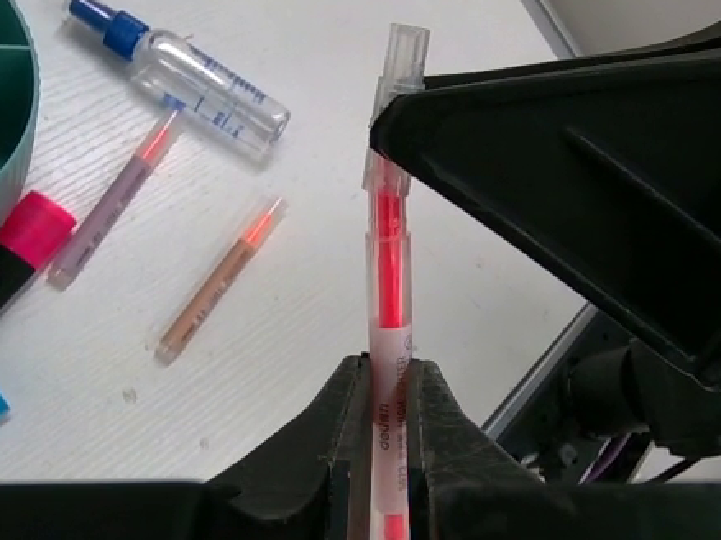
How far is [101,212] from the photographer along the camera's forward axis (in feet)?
1.14

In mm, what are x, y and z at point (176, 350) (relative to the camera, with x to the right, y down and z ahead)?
(-98, 44, 353)

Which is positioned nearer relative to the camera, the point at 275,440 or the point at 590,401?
the point at 275,440

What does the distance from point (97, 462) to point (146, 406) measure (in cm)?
3.5

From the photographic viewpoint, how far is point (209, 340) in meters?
0.37

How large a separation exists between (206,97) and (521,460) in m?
0.31

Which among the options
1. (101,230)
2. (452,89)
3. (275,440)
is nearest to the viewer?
(275,440)

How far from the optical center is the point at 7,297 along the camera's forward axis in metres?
0.32

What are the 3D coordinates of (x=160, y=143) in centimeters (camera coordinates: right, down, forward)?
(-11.3, -7.1, 38.0)

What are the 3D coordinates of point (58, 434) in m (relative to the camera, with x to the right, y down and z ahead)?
(-0.146, 0.080, 0.320)

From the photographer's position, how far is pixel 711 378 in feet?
0.40

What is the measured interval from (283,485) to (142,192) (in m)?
0.32

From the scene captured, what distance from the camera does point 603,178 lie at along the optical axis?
124mm

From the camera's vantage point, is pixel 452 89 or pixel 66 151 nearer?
pixel 452 89

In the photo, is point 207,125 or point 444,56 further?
point 444,56

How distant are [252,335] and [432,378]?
0.27 meters

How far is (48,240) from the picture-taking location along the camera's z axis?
12.92 inches

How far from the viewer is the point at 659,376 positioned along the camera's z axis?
375 mm

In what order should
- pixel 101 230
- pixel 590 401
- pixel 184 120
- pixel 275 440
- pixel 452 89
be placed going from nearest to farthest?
pixel 275 440 → pixel 452 89 → pixel 101 230 → pixel 184 120 → pixel 590 401

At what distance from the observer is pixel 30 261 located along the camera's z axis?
32.2 centimetres

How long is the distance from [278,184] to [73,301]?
0.456ft

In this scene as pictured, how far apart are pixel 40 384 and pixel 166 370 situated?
0.06 m

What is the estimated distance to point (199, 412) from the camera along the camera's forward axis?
0.35 metres
